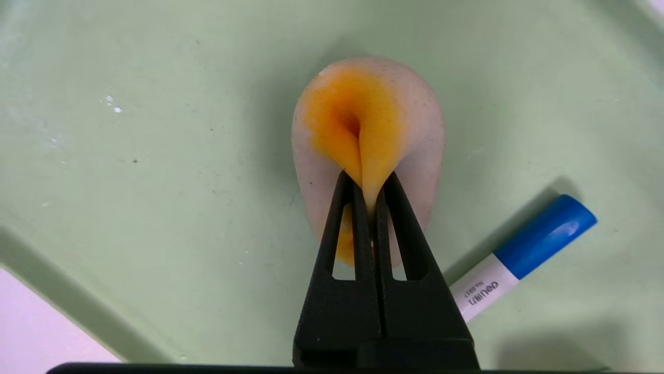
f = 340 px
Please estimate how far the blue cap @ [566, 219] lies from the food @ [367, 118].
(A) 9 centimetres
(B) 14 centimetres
A
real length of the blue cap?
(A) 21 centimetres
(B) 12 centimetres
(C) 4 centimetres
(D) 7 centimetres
C
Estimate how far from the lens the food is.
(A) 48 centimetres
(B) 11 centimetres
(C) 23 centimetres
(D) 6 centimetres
B
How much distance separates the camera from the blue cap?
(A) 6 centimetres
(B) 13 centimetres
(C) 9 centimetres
B
